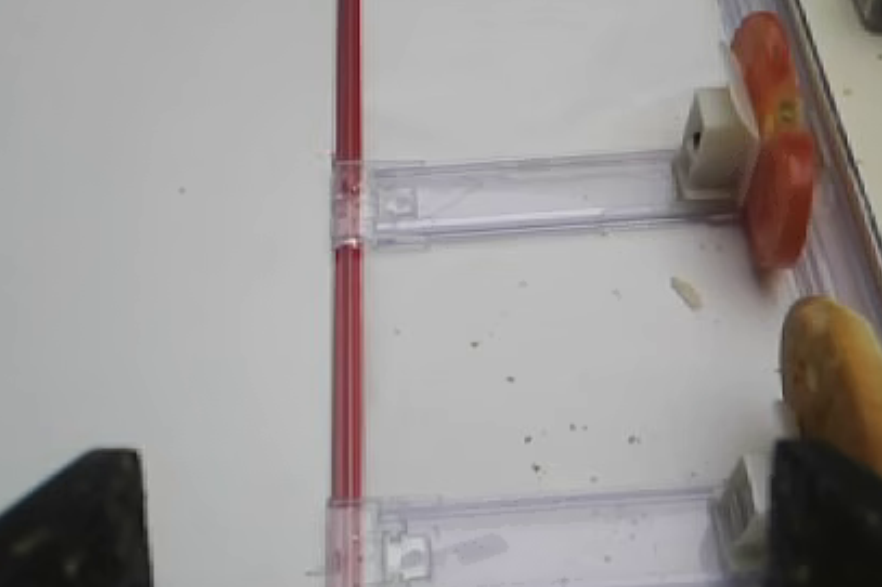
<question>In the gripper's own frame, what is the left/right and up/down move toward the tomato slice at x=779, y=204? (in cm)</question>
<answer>right: 11 cm, down: 4 cm</answer>
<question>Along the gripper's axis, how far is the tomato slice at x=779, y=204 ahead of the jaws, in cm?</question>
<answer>23 cm</answer>
